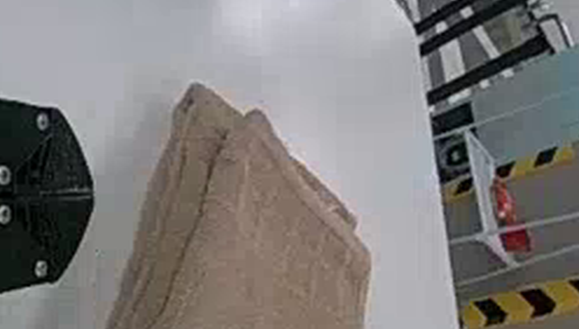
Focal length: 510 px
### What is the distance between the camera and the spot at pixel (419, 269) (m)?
0.53

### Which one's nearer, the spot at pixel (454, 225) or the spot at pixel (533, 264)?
spot at pixel (533, 264)

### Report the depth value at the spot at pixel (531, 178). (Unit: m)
2.31

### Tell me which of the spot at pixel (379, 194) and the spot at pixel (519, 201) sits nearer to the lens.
spot at pixel (379, 194)

